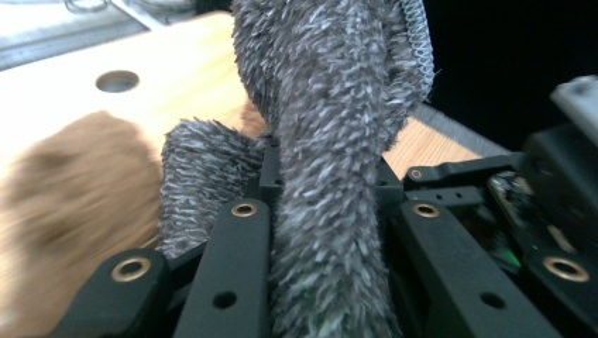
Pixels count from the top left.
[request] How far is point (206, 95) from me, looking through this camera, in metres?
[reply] 0.385 metres
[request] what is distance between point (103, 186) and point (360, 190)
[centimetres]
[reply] 28.1 centimetres
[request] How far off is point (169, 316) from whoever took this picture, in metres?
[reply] 0.060 metres
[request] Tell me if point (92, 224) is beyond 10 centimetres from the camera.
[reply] yes
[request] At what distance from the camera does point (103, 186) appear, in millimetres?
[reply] 276 millimetres
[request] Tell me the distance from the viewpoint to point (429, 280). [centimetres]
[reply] 5.7 centimetres
